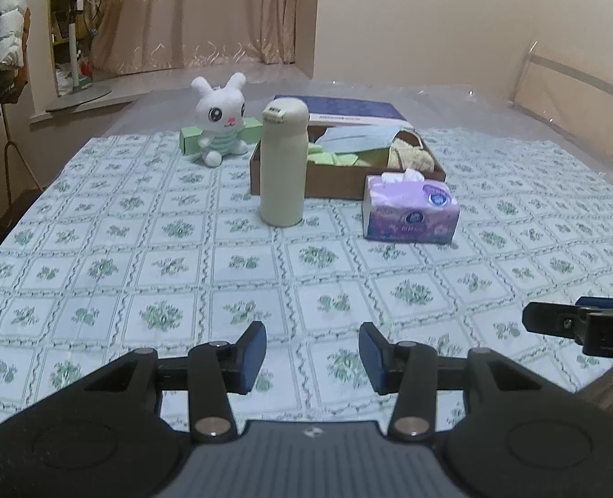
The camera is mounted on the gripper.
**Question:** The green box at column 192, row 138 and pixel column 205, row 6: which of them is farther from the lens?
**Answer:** Pixel column 205, row 6

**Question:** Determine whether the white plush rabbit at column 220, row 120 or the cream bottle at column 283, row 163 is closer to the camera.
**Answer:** The cream bottle

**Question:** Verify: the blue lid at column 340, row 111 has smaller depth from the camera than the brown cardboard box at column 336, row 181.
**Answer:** No

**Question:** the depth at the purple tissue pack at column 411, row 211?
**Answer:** 46.4 centimetres

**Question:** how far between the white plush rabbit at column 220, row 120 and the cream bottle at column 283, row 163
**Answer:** 25.8 centimetres

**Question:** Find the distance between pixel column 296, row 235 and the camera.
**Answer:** 49.8 centimetres

